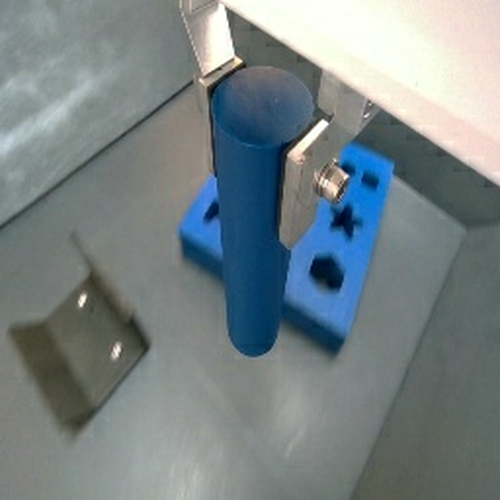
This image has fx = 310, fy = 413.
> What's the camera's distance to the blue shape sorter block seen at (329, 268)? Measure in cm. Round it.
Depth: 39 cm.
